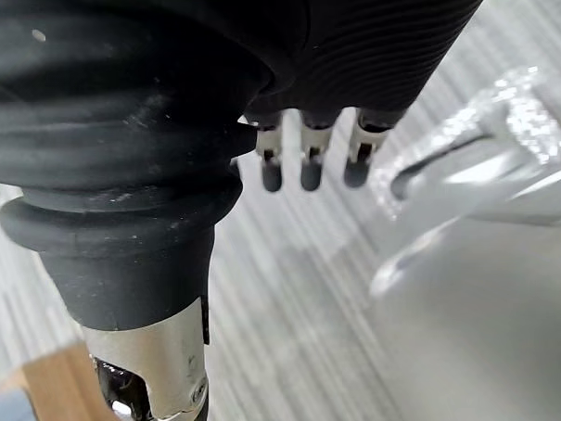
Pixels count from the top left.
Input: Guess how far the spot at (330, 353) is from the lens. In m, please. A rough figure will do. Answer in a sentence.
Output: Along the camera's viewing axis, the spot at (330, 353) is 0.62 m out.
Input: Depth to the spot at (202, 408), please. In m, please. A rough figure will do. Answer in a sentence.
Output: The spot at (202, 408) is at a depth of 0.08 m.
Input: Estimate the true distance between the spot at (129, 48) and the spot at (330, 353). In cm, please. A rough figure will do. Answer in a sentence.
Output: Going straight from the spot at (129, 48) to the spot at (330, 353) covers 69 cm.
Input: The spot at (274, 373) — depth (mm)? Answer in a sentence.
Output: The distance between the lens and the spot at (274, 373) is 676 mm.
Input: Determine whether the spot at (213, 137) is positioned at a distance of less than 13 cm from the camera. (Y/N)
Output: Y
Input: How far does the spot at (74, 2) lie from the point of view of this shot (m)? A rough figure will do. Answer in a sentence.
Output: The distance between the lens and the spot at (74, 2) is 0.03 m.
